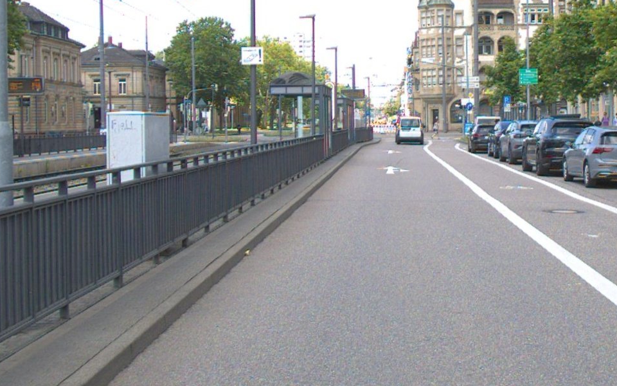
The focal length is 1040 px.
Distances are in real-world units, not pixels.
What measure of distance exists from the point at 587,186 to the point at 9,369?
20.8 meters

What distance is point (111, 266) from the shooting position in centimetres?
860

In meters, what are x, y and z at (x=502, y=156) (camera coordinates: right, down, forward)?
(7.70, -1.38, 40.86)

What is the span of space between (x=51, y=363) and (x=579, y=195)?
687 inches

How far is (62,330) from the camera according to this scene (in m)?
7.36

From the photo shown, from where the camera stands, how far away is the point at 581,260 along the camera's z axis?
38.1 feet

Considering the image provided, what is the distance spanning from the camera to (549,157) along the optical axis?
96.0 ft

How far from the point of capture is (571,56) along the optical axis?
48.9 meters

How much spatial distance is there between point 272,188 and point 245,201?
3.56 meters

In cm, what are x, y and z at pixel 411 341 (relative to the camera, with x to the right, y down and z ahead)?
(73, 100, 739)

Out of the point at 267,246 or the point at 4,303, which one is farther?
the point at 267,246

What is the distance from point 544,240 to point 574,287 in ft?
12.5

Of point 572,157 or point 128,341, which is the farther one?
point 572,157

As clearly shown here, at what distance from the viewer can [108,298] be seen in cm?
849

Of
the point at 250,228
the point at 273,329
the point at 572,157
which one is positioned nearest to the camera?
the point at 273,329

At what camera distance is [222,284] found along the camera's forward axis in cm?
1011

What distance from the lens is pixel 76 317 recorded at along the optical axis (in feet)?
25.5

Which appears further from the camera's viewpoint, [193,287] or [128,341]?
[193,287]

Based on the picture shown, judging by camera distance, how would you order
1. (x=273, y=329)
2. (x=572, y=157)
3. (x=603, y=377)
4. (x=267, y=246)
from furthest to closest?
(x=572, y=157)
(x=267, y=246)
(x=273, y=329)
(x=603, y=377)

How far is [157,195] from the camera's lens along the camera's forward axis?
33.8 feet

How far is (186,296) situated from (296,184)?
48.6 feet

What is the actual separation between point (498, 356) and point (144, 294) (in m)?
3.24

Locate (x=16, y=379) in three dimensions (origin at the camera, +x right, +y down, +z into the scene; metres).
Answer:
(-1.60, 0.97, 6.02)
